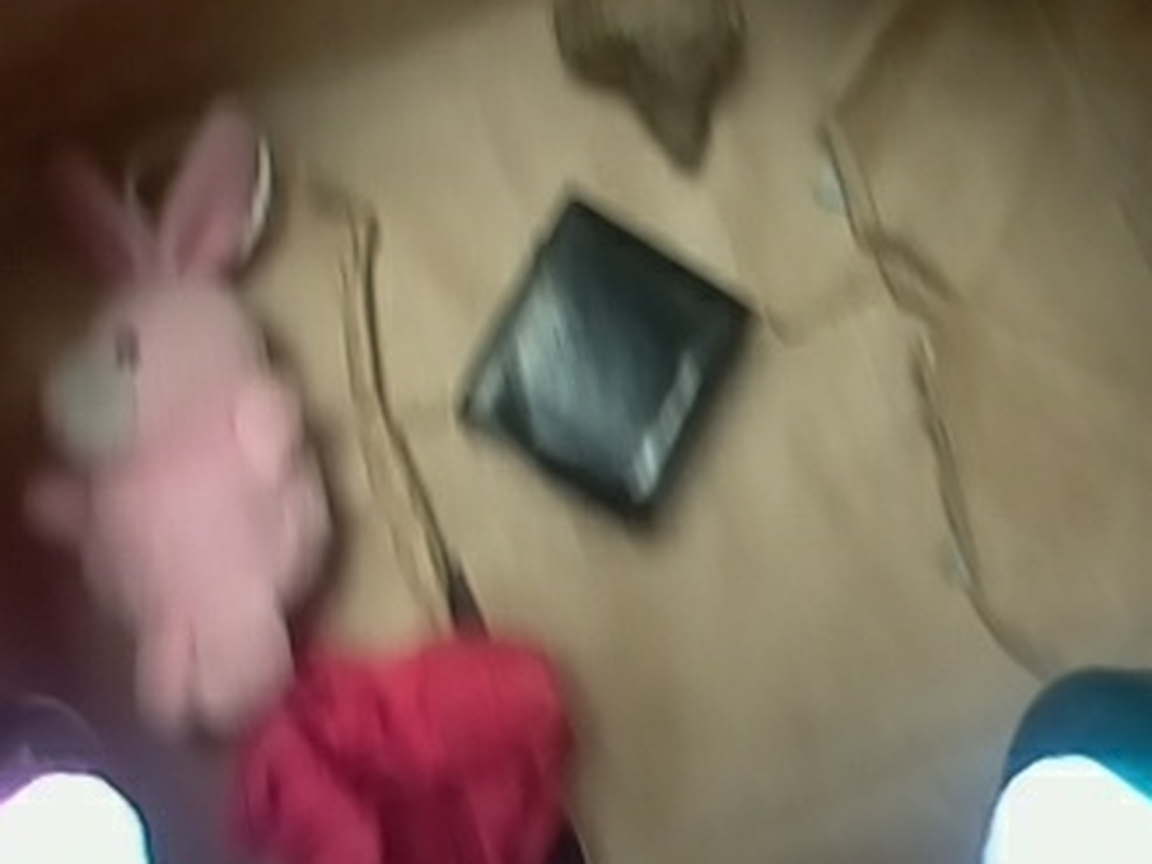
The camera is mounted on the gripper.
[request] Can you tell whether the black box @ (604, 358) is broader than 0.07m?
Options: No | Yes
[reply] No
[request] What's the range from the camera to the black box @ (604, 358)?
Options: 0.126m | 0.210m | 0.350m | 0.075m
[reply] 0.210m
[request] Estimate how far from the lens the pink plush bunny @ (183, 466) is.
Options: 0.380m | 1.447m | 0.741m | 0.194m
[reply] 0.194m
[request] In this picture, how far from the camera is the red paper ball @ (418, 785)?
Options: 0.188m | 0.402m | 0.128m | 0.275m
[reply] 0.188m
